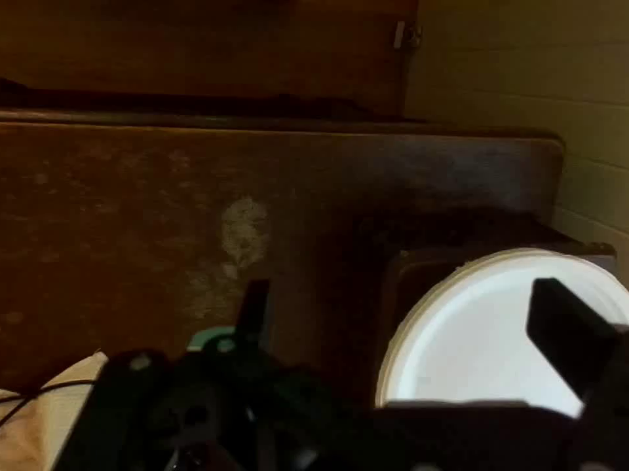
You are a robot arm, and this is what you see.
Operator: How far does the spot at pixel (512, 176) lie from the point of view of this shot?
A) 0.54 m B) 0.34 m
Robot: A)
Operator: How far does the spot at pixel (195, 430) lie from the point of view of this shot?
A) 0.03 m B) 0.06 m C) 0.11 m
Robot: C)
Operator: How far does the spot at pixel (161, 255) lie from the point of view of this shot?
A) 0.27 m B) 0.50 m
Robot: B)
